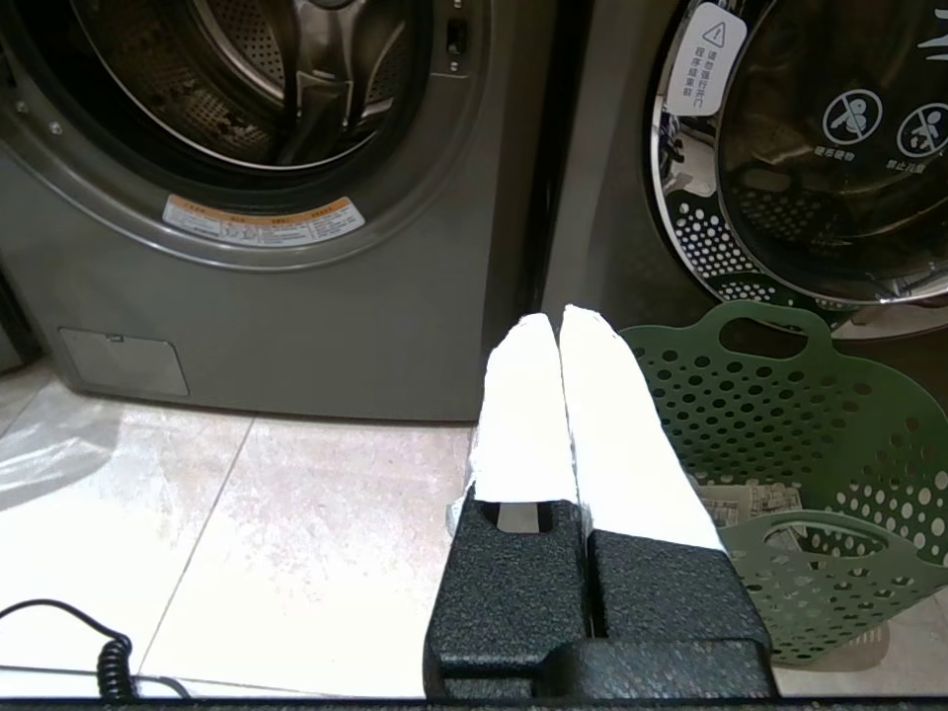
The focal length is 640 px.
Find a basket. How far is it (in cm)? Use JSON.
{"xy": [818, 464], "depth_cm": 87.8}
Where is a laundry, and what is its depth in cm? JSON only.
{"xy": [738, 504], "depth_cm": 88.6}
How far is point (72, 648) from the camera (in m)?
0.73
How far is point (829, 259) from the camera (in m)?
0.76
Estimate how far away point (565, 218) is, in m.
0.76
